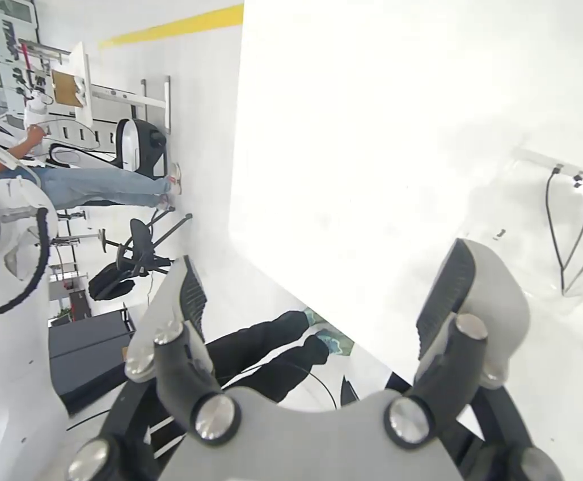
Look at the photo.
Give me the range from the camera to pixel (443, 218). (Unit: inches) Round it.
10 inches
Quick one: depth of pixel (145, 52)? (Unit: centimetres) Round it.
261 centimetres
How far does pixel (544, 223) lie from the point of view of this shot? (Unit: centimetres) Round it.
19 centimetres
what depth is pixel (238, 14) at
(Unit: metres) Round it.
1.53 metres
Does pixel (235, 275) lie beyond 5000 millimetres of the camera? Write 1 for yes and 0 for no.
0
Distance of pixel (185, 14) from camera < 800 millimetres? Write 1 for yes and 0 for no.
0
